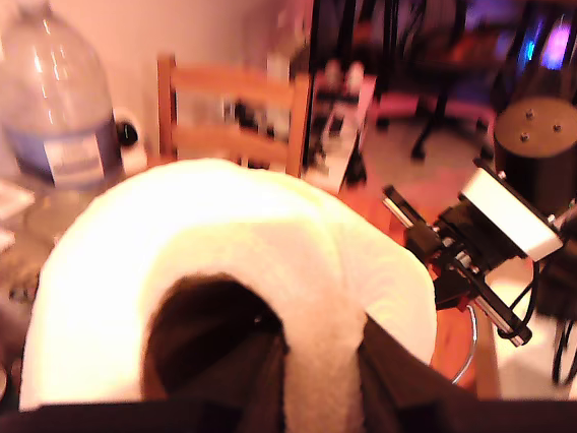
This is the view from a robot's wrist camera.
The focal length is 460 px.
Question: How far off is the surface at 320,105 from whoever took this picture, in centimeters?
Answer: approximately 202.8 centimetres

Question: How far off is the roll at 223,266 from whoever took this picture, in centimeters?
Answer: approximately 10.3 centimetres

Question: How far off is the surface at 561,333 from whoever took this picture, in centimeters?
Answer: approximately 61.2 centimetres

